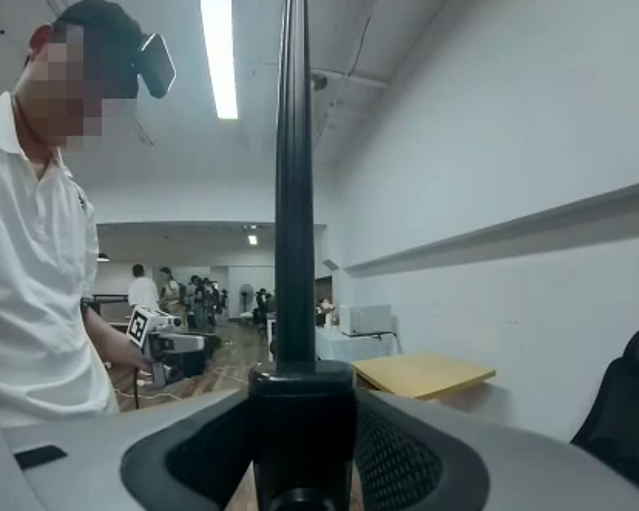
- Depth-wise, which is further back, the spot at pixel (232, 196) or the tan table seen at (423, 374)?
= spot at pixel (232, 196)
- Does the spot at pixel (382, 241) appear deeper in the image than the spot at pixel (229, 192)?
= nope
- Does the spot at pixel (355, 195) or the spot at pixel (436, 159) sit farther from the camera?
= spot at pixel (355, 195)
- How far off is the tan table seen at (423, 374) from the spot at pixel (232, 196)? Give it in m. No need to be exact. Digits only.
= 3.2
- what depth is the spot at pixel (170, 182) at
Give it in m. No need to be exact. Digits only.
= 3.0
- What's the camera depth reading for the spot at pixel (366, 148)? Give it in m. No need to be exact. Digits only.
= 2.6
